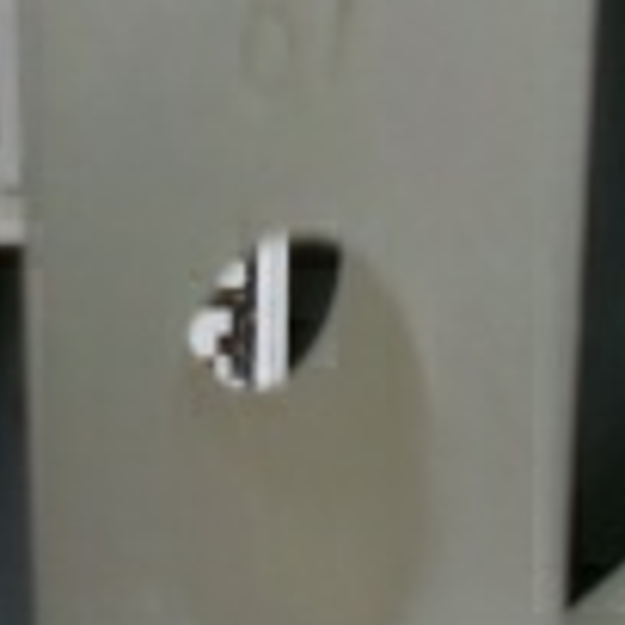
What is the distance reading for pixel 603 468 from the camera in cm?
22.3

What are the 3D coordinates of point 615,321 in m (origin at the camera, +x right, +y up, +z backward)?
(0.065, -0.001, -0.218)

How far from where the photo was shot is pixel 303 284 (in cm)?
20.7

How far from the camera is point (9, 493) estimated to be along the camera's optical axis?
8.05 inches

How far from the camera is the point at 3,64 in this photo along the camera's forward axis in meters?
0.09

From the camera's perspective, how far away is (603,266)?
0.706ft

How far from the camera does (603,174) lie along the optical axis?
21.2 centimetres

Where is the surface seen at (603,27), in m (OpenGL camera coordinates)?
(0.059, 0.033, -0.206)

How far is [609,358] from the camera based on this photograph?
8.63 inches

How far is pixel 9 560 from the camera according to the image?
20.7 cm

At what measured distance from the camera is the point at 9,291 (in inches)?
7.76
